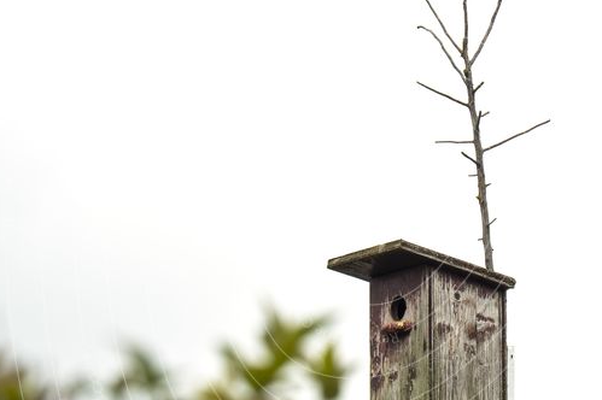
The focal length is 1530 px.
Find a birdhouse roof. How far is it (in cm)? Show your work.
Location: (407, 259)
Edge pixels: (327, 262), (513, 278)
Apparent span = √((513 - 327)² + (278 - 262)²) = 187 px
True span ≈ 27.9 cm
Depth = focal length · true span / apparent span = 1530 · 27.9 / 187 = 228.3 cm
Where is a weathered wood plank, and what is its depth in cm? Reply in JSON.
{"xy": [399, 348], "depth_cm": 230.6}
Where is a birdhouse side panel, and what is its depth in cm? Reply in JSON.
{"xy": [467, 351], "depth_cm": 235.4}
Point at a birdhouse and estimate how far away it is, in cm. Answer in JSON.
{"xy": [433, 343], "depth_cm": 228.3}
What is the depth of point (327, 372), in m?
1.698
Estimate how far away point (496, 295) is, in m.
2.429
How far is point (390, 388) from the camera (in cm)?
230.0
